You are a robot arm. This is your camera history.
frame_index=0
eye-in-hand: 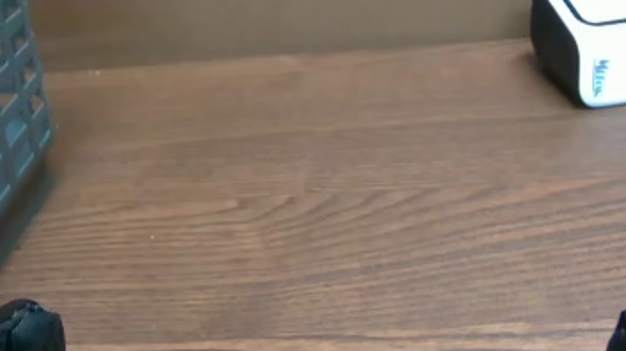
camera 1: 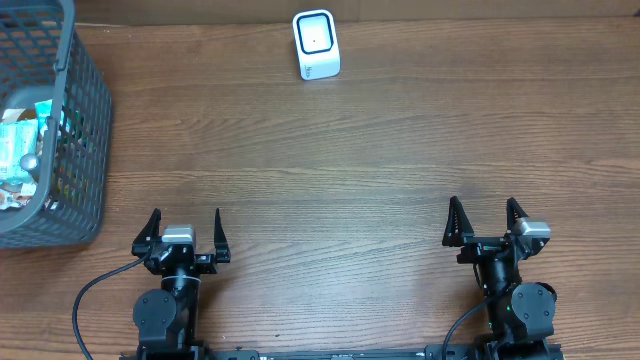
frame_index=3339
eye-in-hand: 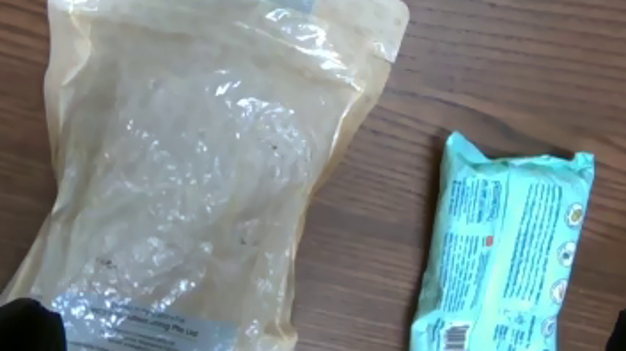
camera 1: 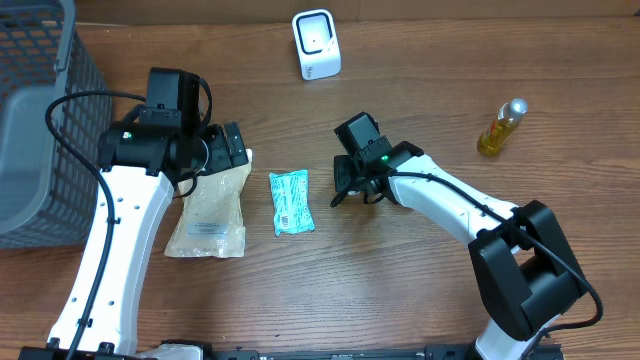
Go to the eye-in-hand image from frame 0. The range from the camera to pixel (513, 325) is 11.8 inches.
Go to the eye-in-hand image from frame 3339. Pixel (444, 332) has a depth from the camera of 11.5 inches.
